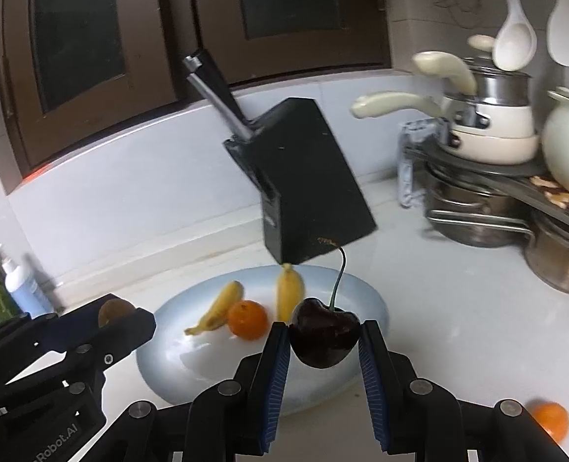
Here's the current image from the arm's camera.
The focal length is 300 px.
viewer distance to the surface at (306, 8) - 44.5 cm
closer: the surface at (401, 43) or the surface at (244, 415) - the surface at (244, 415)
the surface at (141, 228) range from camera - 48.5 cm
